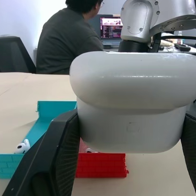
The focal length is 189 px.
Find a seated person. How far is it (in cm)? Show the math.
Position in the image: (72, 36)
Edges: (42, 29), (95, 32)
Apparent size = sqrt((95 - 42)**2 + (32 - 29)**2) = 53 px
True size ~ 27.3 cm
Depth = focal length * true size / apparent size = 189 * 27.3 / 53 = 97.4 cm
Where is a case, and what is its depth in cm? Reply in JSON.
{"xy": [136, 103], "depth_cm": 7.4}
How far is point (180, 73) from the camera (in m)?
0.072
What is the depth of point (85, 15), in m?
0.981
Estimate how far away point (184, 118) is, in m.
0.090
